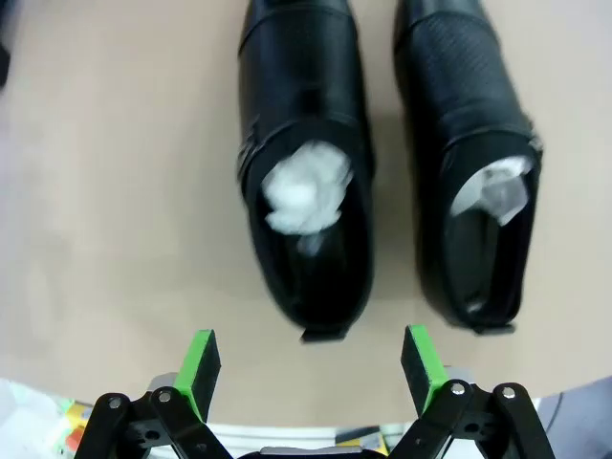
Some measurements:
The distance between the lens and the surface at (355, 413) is 31.4 cm.
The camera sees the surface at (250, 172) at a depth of 18.7 cm.
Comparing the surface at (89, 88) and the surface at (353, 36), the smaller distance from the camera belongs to the surface at (353, 36).
